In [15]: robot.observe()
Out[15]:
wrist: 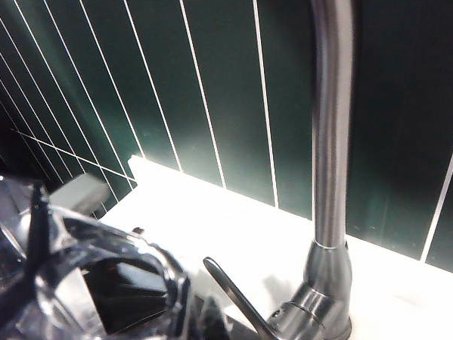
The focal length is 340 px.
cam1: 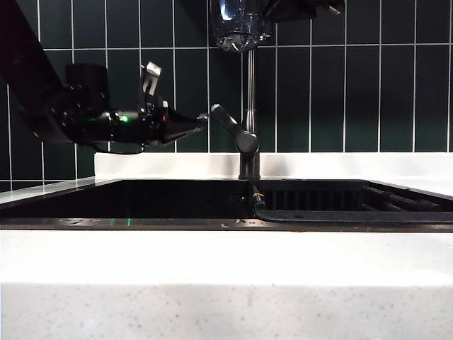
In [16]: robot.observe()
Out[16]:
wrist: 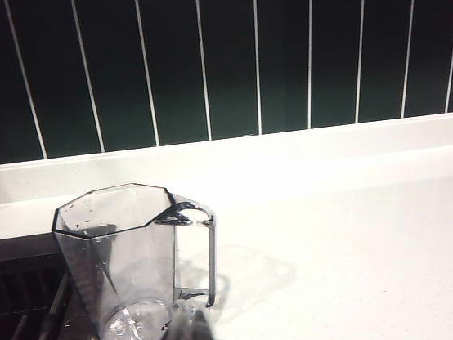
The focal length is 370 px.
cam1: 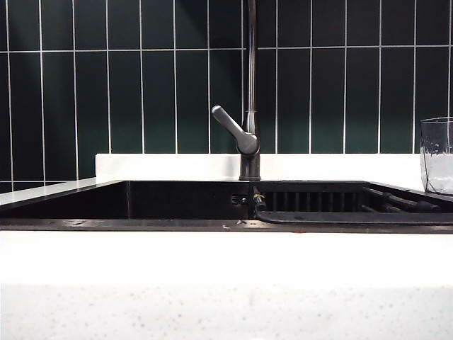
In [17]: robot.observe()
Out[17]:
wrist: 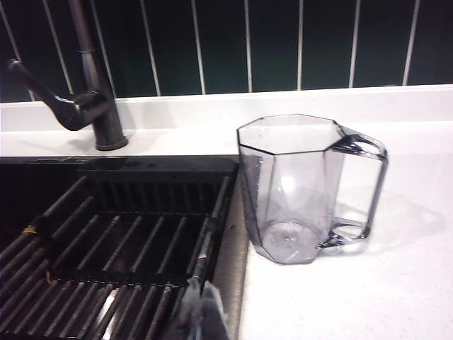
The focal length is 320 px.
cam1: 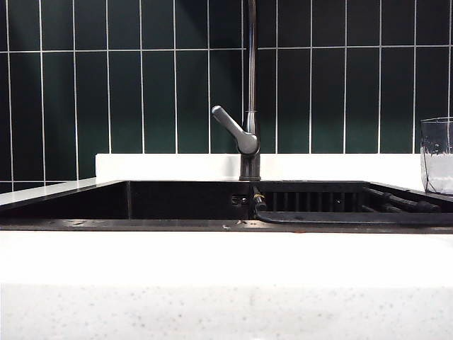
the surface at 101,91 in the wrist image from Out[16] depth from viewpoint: 19.8 inches
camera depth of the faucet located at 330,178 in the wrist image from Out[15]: 8.5 inches
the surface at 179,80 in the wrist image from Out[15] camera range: 14.6 inches
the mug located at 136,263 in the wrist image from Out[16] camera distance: 9.2 inches
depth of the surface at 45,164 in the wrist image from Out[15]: 32.7 inches
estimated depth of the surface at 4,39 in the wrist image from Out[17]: 20.9 inches
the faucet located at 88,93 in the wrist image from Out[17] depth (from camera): 17.6 inches
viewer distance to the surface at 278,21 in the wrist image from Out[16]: 20.3 inches
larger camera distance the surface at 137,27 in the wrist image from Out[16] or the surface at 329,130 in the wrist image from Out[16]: the surface at 329,130 in the wrist image from Out[16]
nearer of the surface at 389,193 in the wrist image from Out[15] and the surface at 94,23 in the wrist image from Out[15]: the surface at 389,193 in the wrist image from Out[15]
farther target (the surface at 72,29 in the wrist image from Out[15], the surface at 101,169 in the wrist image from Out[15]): the surface at 101,169 in the wrist image from Out[15]
